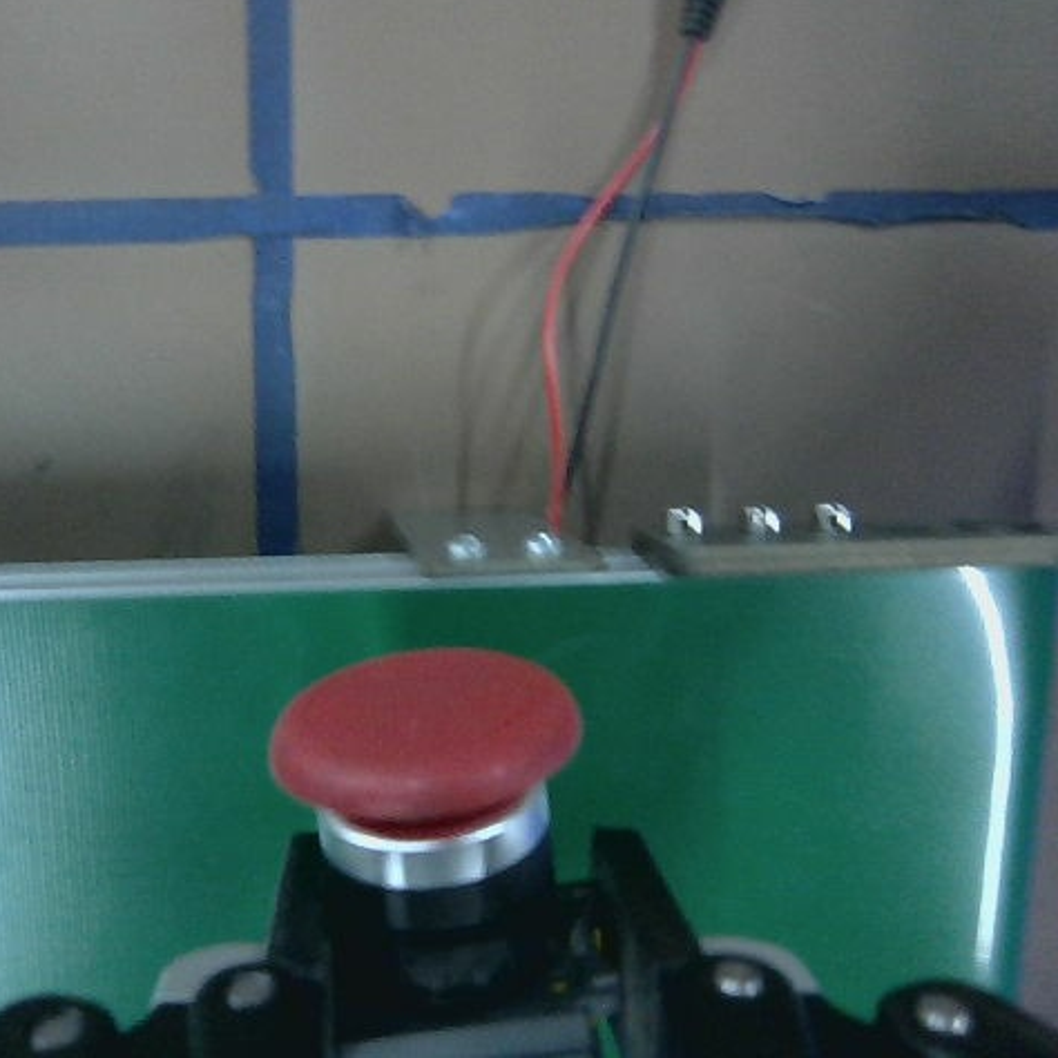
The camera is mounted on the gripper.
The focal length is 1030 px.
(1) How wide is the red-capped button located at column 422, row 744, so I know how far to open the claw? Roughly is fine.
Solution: 43 mm
